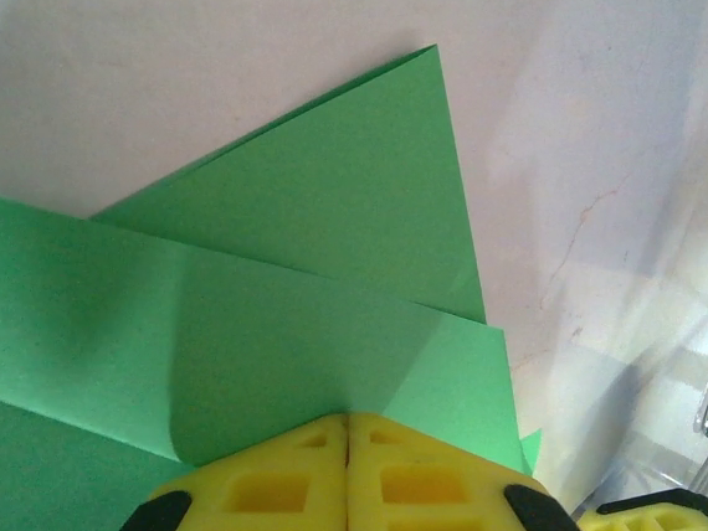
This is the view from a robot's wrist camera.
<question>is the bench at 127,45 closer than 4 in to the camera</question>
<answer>yep</answer>
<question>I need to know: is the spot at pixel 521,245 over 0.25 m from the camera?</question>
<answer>nope</answer>
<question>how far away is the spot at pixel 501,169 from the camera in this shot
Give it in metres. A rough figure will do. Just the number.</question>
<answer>0.11</answer>
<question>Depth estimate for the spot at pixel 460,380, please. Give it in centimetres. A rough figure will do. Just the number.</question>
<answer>12</answer>
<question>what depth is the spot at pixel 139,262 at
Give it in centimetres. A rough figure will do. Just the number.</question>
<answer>6</answer>
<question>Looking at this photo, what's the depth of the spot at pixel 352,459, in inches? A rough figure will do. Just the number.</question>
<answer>3</answer>
